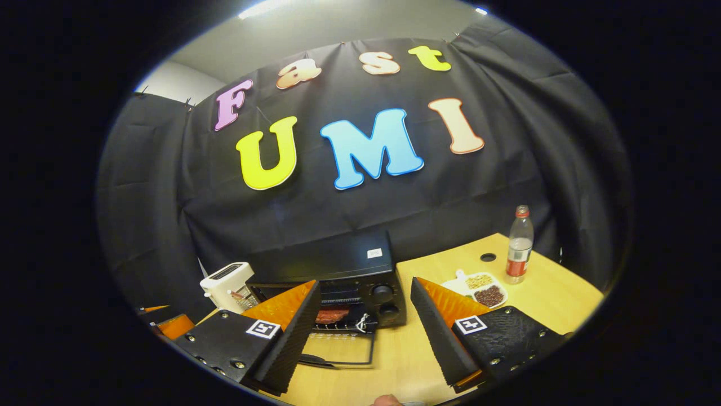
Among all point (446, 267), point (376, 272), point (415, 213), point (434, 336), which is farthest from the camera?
point (415, 213)

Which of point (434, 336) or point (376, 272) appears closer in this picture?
point (434, 336)

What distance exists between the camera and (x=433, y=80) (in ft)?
1.853

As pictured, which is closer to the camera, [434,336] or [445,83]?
[434,336]

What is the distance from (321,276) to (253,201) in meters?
0.588

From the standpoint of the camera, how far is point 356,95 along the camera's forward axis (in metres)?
0.598

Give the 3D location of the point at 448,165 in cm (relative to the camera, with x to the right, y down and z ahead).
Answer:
(31.2, -17.2, 59.2)

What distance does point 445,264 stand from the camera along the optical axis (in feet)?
1.668

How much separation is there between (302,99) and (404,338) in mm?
958

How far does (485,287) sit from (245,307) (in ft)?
2.242

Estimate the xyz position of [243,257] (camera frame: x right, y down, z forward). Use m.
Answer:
(-0.595, 0.286, 0.721)

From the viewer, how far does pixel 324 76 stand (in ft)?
1.960

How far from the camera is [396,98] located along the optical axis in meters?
0.587

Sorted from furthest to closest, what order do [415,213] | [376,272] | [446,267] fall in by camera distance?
1. [415,213]
2. [446,267]
3. [376,272]

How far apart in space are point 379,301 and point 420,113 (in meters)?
0.697

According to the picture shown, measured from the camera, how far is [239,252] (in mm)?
718

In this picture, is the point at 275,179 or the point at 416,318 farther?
the point at 275,179

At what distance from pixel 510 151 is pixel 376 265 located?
0.763 meters

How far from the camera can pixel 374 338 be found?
0.283m

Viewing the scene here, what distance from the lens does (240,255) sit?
720mm

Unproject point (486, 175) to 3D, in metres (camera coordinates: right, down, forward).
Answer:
(0.481, -0.139, 0.577)

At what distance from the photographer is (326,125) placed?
24.49 inches

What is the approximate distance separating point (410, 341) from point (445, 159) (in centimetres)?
63.6
